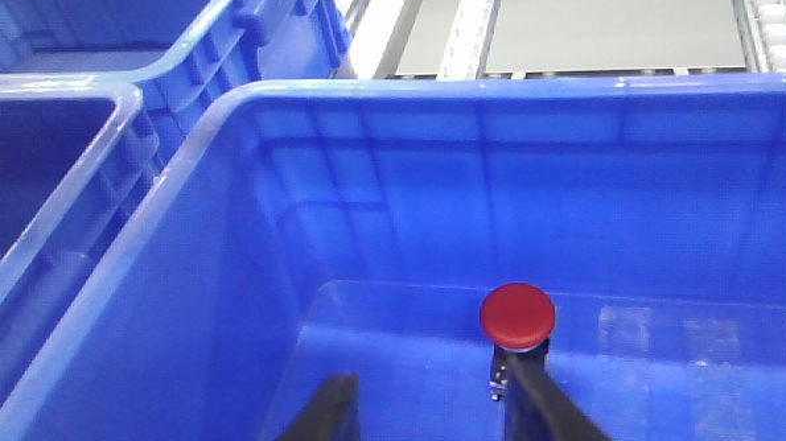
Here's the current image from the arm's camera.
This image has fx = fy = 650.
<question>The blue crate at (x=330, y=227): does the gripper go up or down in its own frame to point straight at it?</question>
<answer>down</answer>
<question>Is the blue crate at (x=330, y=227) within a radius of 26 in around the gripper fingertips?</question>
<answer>yes</answer>
